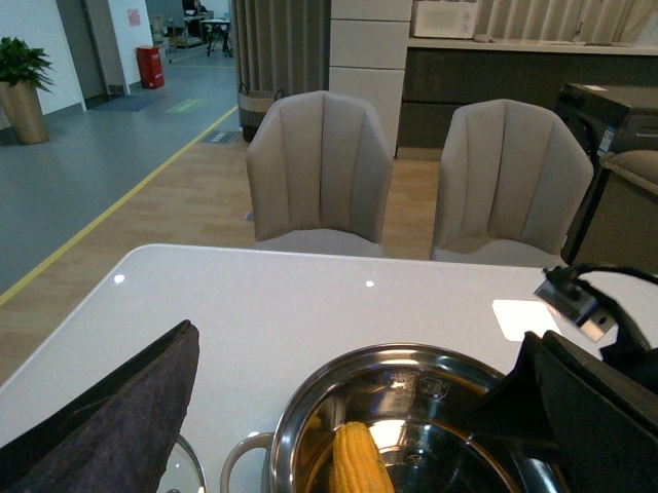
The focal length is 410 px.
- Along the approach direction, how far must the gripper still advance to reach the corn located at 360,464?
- Estimated 13.4 centimetres.
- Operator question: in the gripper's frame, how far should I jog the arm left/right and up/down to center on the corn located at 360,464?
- The gripper should go 1.9 centimetres right and 26.3 centimetres down.
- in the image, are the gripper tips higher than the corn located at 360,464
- Yes.
